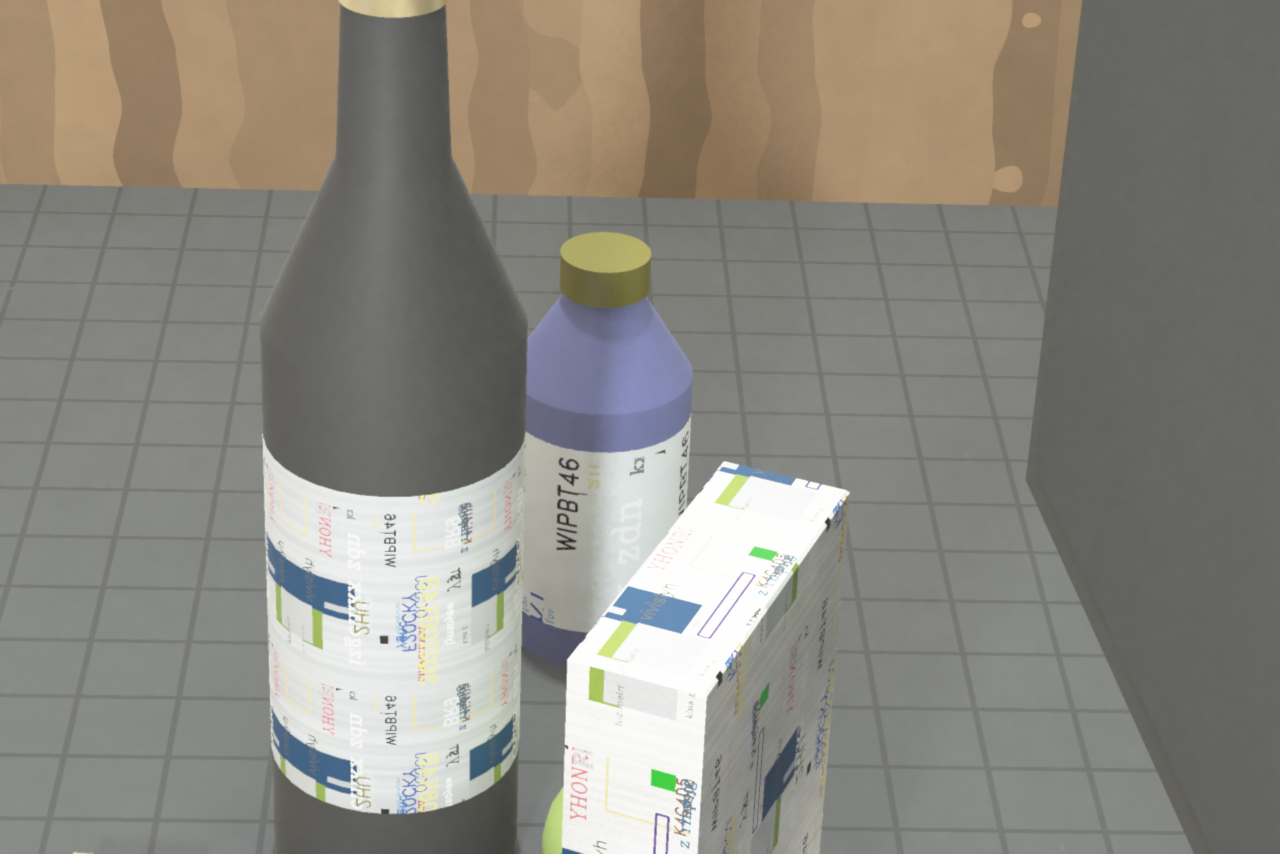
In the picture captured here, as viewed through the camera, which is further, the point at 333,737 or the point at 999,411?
the point at 999,411

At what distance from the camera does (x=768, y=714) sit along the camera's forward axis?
74.4cm

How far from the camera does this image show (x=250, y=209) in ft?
4.384

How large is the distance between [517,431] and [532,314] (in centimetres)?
40.5

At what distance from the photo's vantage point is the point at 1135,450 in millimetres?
790

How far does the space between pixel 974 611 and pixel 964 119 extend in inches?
13.49

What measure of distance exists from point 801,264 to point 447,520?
0.489 m

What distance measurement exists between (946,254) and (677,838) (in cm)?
64.8

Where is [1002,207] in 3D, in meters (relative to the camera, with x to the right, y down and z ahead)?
(0.165, -0.100, 1.368)

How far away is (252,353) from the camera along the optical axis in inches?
48.05

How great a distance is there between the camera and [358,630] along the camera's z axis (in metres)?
0.861

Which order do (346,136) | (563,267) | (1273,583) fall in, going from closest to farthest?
(1273,583) → (346,136) → (563,267)

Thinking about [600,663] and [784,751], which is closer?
[600,663]

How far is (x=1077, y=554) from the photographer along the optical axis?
849mm

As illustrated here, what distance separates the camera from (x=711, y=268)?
130.3cm

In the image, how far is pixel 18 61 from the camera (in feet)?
4.333

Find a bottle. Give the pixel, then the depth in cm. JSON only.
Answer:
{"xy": [598, 441], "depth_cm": 98.8}

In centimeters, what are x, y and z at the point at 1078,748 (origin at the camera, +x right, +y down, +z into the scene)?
(14.7, 10.8, 100.3)
